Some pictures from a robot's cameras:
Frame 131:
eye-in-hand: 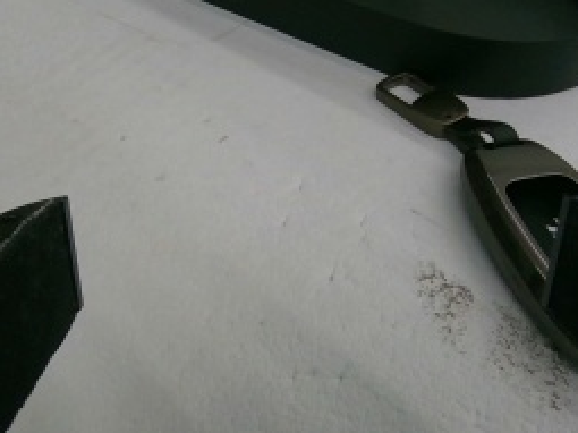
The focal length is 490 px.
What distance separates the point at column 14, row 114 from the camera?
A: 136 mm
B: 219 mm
B: 219 mm
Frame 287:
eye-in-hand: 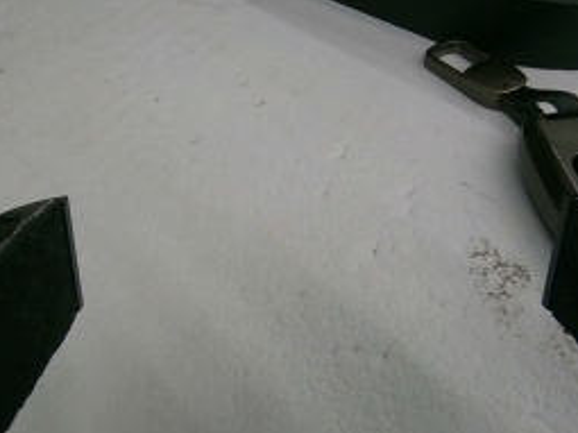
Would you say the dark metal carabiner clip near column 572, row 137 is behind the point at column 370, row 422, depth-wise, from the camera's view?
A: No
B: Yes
B: Yes
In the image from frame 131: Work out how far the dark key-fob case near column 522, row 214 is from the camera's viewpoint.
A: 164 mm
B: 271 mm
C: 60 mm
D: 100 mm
A: 164 mm
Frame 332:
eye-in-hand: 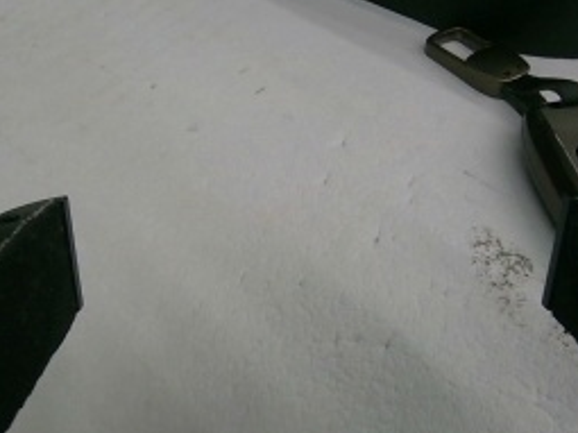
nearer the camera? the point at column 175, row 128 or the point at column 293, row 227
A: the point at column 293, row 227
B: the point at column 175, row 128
A: the point at column 293, row 227
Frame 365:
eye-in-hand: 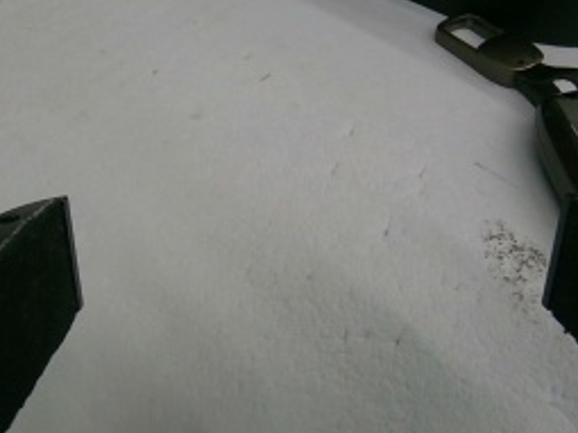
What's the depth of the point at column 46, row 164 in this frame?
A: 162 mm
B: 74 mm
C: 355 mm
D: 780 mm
A: 162 mm
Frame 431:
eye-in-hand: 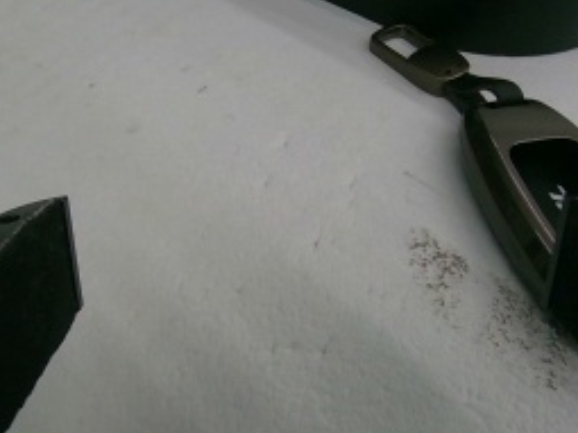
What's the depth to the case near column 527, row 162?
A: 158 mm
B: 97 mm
A: 158 mm
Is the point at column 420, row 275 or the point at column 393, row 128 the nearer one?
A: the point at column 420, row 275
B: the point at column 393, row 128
A: the point at column 420, row 275
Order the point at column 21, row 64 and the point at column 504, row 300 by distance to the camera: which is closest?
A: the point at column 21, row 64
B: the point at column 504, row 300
B: the point at column 504, row 300
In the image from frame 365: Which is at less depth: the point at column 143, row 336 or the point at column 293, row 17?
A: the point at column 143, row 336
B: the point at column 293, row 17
A: the point at column 143, row 336
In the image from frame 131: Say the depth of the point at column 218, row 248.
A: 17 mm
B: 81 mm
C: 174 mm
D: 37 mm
C: 174 mm
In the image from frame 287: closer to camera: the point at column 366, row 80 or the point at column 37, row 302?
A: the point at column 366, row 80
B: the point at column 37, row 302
B: the point at column 37, row 302
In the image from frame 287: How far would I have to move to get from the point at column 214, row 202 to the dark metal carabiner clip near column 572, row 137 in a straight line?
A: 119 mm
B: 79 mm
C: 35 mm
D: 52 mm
A: 119 mm
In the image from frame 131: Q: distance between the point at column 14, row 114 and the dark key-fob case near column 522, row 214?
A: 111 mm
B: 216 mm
B: 216 mm
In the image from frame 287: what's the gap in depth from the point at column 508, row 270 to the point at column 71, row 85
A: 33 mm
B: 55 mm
B: 55 mm
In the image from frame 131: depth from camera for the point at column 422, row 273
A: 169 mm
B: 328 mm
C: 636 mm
A: 169 mm
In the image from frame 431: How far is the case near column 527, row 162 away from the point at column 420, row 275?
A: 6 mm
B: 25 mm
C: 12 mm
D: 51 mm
D: 51 mm
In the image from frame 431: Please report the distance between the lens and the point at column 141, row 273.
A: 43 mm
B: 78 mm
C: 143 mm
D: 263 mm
C: 143 mm
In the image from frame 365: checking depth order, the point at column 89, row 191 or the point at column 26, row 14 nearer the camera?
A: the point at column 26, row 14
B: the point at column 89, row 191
B: the point at column 89, row 191
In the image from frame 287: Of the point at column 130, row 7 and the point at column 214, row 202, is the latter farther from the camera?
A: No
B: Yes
A: No
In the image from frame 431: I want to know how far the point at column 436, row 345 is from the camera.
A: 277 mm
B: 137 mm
B: 137 mm
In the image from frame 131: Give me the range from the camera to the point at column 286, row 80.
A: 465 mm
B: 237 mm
B: 237 mm
